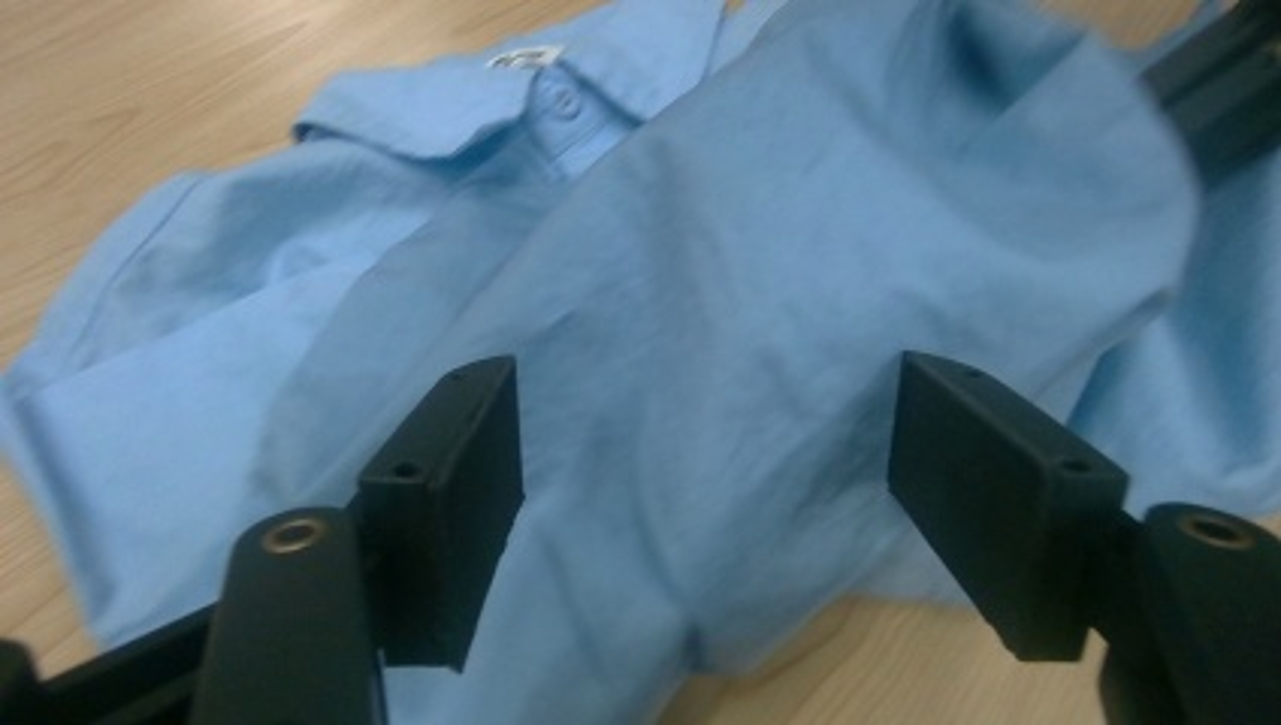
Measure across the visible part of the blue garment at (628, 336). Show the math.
Real size ≈ 22.9 cm
Endpoints: (76, 585), (1148, 103)
Apparent size = √((1148 − 76)² + (585 − 103)²) = 1175 px
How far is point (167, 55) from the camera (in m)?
0.254
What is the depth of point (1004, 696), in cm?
13.8
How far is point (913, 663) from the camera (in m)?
0.142
